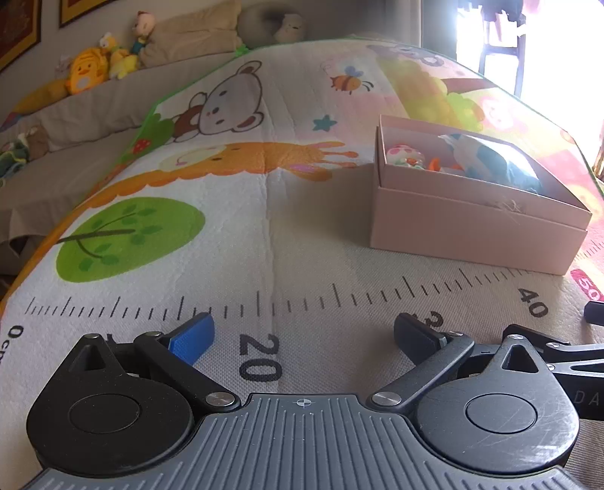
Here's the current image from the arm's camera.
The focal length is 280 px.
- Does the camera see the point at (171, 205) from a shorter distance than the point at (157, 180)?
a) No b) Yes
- b
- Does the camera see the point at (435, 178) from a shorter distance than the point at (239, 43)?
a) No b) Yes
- b
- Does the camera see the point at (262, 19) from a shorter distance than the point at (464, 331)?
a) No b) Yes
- a
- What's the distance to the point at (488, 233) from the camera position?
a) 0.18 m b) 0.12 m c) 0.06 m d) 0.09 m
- a
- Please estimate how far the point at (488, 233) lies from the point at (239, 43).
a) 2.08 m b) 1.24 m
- b
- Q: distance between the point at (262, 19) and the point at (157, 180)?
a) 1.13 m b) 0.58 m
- a
